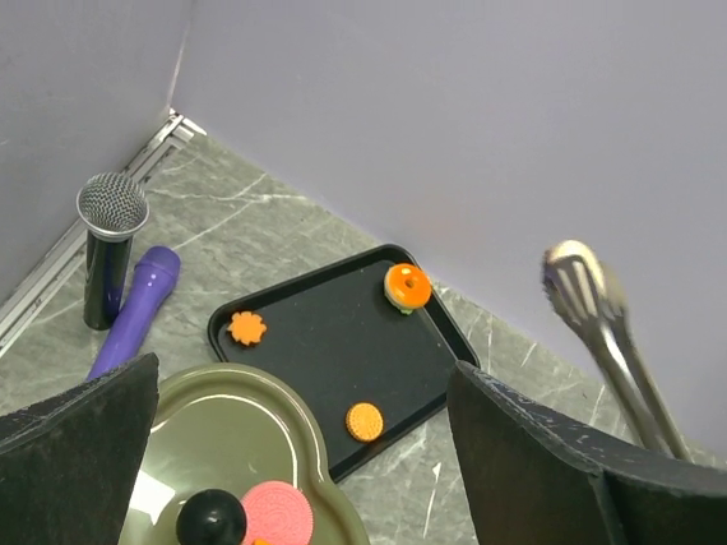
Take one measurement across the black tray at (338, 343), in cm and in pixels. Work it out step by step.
Real span ≈ 24.4 cm
Edges: (295, 278), (403, 435)
Span in the image = √((403 − 295)² + (435 − 278)²) = 191 px
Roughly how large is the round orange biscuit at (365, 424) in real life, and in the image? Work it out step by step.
Real span ≈ 4.8 cm
Edges: (355, 404), (373, 439)
Span in the image = √((373 − 355)² + (439 − 404)²) = 39 px
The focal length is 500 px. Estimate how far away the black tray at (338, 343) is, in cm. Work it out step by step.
Depth = focal length × real span / span in the image = 500 × 24.4 / 191 = 63.9 cm
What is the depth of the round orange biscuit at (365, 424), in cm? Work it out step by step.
Depth = focal length × real span / span in the image = 500 × 4.8 / 39 = 61.5 cm
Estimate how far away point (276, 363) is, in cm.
61.0
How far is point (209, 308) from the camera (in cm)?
60.7
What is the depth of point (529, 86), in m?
0.541
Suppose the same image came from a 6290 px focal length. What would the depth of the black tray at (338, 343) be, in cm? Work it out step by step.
Depth = focal length × real span / span in the image = 6290 × 24.4 / 191 = 803.5 cm
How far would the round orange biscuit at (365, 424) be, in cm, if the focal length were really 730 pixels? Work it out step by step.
Depth = focal length × real span / span in the image = 730 × 4.8 / 39 = 89.8 cm
